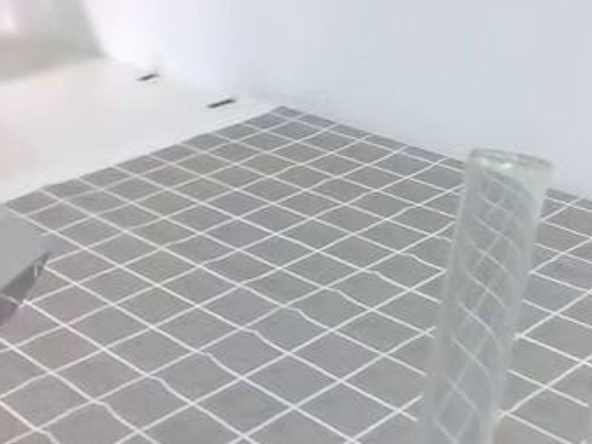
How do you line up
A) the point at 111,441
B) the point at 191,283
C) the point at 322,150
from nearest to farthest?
the point at 111,441 < the point at 191,283 < the point at 322,150

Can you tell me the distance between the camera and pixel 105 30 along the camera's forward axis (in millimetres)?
1321

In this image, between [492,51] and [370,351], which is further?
[492,51]

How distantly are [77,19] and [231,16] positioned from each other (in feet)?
1.019

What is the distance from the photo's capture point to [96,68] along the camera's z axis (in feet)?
4.230

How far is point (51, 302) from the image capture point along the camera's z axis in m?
0.732

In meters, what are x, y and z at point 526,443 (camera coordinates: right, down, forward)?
(0.125, 0.120, 0.563)

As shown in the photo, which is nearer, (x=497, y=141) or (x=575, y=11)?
(x=575, y=11)

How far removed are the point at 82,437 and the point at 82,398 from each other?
0.132 ft

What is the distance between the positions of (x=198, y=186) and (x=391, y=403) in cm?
37.1

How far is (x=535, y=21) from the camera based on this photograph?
0.848 m

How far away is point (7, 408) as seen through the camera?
0.613 m

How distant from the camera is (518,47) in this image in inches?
34.14

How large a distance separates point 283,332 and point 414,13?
0.375 metres

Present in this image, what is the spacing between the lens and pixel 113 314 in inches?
28.06

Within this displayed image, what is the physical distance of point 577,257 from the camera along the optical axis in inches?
30.18

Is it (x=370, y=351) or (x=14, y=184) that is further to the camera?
(x=14, y=184)

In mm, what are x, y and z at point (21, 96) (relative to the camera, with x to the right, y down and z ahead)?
(-305, -139, 1205)

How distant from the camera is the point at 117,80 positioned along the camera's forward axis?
1.248 metres

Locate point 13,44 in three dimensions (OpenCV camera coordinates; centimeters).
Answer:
(-36.5, -22.8, 140.8)

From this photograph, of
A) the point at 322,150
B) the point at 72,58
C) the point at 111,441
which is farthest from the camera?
the point at 72,58

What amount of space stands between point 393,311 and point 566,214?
211 mm

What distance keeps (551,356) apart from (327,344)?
0.140 m
